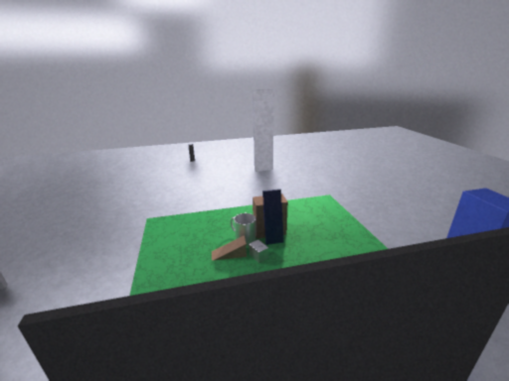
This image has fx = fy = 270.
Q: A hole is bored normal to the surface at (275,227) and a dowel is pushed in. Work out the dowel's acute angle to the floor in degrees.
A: Approximately 15°
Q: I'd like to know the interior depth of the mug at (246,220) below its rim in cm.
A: Approximately 10.2 cm
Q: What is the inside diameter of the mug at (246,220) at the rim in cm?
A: Approximately 8.6 cm
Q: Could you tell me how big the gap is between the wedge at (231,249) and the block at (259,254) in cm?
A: Approximately 1.3 cm
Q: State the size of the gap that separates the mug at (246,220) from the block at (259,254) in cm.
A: Approximately 4.4 cm
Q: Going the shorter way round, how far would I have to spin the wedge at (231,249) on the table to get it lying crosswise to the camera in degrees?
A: Approximately 9°
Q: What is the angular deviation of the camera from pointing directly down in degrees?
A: Approximately 64°
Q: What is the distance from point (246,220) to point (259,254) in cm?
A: Approximately 19.7 cm
